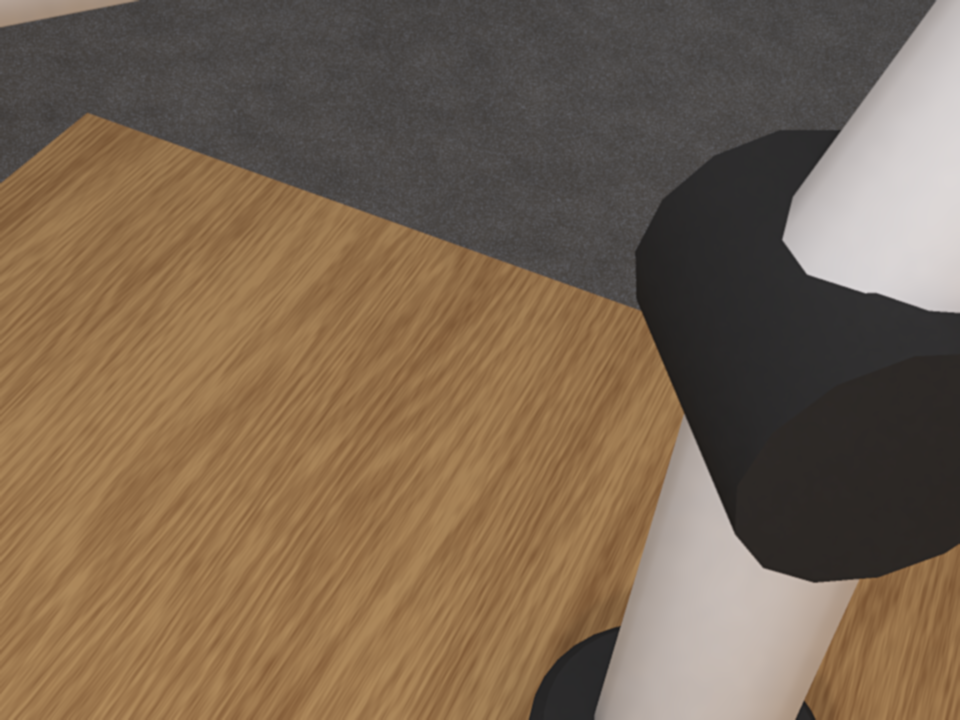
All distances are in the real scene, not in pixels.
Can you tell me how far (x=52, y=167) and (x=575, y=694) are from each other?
367mm

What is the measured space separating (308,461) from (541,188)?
128.1cm

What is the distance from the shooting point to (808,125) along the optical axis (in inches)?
78.06

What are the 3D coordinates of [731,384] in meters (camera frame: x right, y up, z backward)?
(0.053, -0.005, -0.307)

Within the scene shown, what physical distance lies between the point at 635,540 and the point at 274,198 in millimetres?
243

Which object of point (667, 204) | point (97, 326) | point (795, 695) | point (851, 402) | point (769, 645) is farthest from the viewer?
point (97, 326)

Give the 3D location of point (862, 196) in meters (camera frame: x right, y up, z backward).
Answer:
(0.077, 0.033, -0.295)

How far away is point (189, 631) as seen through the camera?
492 mm

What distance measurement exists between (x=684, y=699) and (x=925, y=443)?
0.117 meters

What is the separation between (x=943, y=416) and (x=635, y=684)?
0.139 metres

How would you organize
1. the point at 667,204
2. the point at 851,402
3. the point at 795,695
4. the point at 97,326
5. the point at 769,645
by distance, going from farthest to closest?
the point at 97,326, the point at 795,695, the point at 769,645, the point at 667,204, the point at 851,402

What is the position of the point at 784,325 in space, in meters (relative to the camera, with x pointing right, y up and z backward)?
(0.062, 0.007, -0.301)

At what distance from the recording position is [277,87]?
189.9cm

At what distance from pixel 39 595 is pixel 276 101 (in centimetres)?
144.3

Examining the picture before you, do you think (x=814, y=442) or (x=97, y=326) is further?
(x=97, y=326)

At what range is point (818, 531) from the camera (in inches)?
12.46

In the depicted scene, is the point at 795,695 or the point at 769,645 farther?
the point at 795,695

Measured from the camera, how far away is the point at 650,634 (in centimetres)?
38.7

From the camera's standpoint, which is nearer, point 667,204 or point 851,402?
point 851,402

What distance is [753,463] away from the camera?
29.6 cm

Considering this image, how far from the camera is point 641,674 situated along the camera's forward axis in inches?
15.63

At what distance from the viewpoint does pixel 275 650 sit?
49.0 centimetres

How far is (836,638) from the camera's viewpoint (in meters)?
0.522
